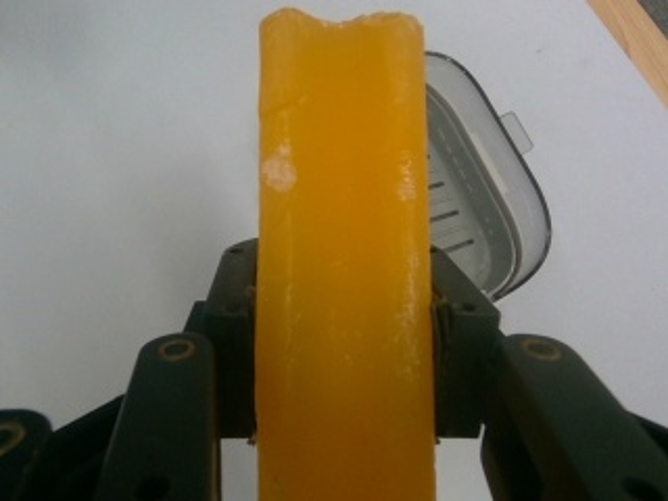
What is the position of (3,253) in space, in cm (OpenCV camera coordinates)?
(-17.0, 0.2, 21.7)

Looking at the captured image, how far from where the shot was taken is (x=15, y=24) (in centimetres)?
25.0

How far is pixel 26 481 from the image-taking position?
0.155ft

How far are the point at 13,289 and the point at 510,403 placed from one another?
0.237m

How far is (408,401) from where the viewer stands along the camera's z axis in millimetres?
75

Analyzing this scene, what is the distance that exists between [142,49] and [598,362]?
310mm

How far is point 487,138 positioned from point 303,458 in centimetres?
18.6

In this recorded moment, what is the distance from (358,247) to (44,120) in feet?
0.794

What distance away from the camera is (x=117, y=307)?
220 mm

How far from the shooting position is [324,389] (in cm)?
7.4

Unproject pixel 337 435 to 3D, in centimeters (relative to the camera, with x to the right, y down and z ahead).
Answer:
(0.0, 3.0, 7.3)

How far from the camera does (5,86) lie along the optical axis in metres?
0.239

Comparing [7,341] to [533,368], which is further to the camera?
[7,341]

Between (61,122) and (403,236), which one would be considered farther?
(61,122)

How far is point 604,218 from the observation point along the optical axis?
0.279 metres

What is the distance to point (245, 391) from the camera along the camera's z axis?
7.7 centimetres

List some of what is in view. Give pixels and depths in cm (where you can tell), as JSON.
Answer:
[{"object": "clear ribbed dish", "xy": [481, 197]}, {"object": "orange block", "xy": [341, 251], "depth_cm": 7.6}]

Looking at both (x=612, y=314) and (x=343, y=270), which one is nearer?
(x=343, y=270)
